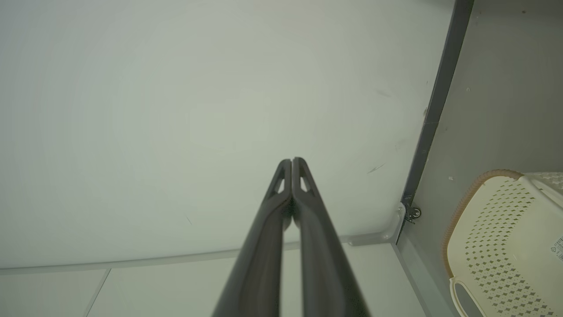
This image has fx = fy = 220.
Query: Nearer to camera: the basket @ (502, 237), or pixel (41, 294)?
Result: basket @ (502, 237)
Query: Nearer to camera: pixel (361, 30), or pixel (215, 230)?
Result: pixel (361, 30)
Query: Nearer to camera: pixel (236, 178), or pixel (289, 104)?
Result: pixel (289, 104)
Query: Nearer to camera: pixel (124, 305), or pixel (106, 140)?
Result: pixel (106, 140)
